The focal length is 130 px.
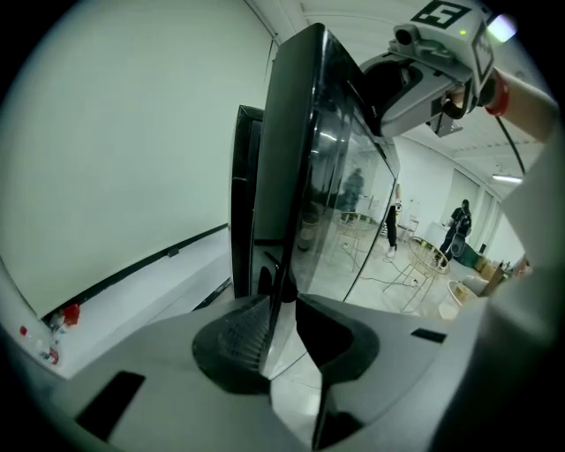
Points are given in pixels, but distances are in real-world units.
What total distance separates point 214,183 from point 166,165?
0.364 meters

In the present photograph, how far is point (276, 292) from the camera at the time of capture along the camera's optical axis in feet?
0.318

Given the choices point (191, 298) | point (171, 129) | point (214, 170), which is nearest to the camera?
point (171, 129)

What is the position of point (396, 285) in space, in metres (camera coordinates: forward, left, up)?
(1.526, -1.723, -0.859)

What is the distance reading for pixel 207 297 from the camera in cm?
85.6

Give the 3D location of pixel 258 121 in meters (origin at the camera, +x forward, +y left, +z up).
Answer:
(0.162, 0.033, 0.155)

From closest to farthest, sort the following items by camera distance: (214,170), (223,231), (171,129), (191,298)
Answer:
(171,129) < (191,298) < (214,170) < (223,231)

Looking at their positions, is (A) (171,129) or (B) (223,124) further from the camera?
(B) (223,124)

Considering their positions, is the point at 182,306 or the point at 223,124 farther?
the point at 223,124

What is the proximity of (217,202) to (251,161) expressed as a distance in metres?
0.894

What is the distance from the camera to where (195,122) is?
57.5 cm

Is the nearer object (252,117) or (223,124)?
(252,117)

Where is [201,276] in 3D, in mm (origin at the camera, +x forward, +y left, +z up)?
(756, 508, -314)

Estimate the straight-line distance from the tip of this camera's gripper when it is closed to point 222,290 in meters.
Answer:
1.114

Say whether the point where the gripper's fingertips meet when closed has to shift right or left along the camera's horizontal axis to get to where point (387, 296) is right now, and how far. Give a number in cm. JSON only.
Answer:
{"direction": "right", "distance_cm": 138.0}

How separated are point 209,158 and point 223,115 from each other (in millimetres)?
335

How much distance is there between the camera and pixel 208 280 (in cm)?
82.1

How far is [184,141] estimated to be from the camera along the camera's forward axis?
567 mm

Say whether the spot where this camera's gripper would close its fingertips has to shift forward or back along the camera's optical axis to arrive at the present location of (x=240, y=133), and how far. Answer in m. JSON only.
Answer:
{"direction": "forward", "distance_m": 0.052}

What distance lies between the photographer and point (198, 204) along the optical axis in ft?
2.607

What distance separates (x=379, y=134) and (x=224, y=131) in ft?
3.386

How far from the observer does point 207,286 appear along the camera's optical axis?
828mm

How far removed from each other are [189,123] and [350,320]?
973 millimetres

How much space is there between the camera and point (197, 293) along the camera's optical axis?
2.450 feet

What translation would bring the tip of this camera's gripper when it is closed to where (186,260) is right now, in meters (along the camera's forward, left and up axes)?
(0.650, 0.627, -0.163)

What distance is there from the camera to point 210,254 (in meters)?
0.872

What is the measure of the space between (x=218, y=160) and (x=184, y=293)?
0.902m
